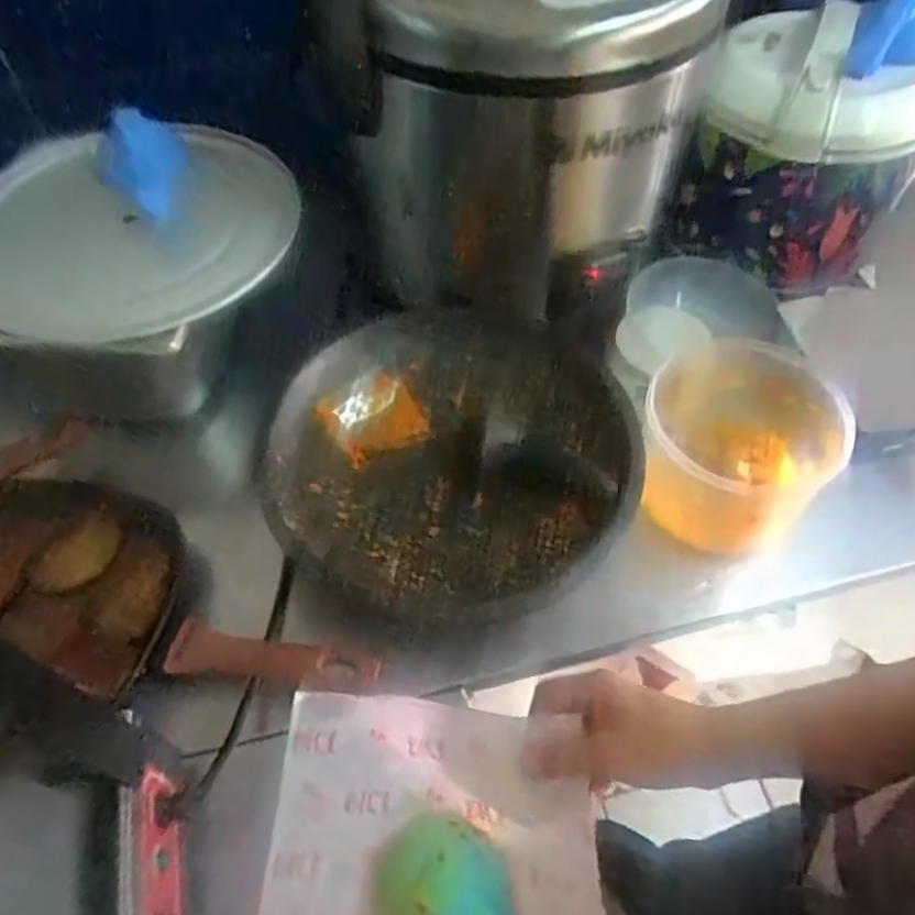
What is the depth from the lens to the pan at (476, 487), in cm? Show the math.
Edges: (261, 468), (644, 468)
True size parallel to the image plane ≈ 36.6 cm
Size in the image = 644 - 261 = 383 px
Focal length ≈ 700 px
Distance = focal length * true size / size in the image = 700 * 36.6 / 383 = 66.9 cm
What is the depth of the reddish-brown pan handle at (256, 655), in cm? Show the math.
Edges: (169, 644), (381, 667)
True size parallel to the image plane ≈ 17.4 cm
Size in the image = sqrt((381 - 169)^2 + (667 - 644)^2) = 213 px
Distance = focal length * true size / size in the image = 700 * 17.4 / 213 = 57.2 cm
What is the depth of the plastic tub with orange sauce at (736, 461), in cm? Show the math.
Edges: (740, 337), (740, 555)
True size parallel to the image plane ≈ 20.6 cm
Size in the image = 555 - 337 = 218 px
Distance = focal length * true size / size in the image = 700 * 20.6 / 218 = 66.1 cm
